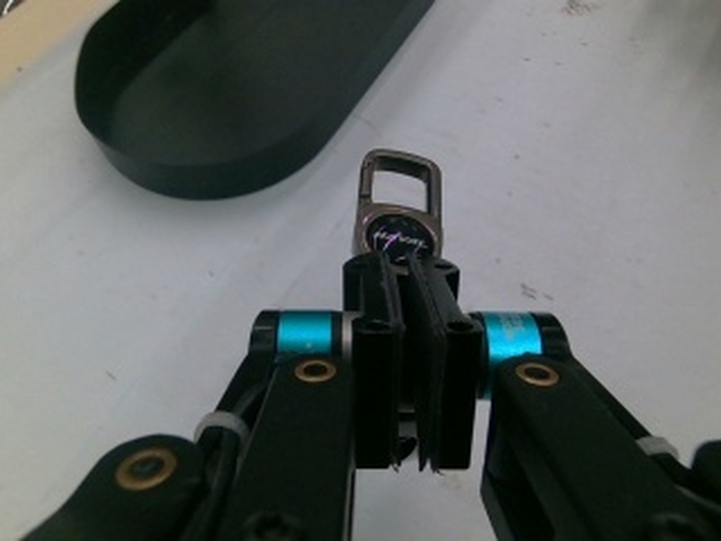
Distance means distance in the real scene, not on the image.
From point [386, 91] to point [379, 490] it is 22.4 cm.
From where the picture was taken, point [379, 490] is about 19.6 cm away.
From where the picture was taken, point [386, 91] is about 29.9 cm away.
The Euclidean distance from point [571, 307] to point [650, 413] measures 5.5 cm.
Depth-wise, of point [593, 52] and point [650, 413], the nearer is point [650, 413].
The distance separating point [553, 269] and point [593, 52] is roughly 16.9 cm.
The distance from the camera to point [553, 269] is 24.3 cm.
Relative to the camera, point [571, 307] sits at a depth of 23.4 cm.
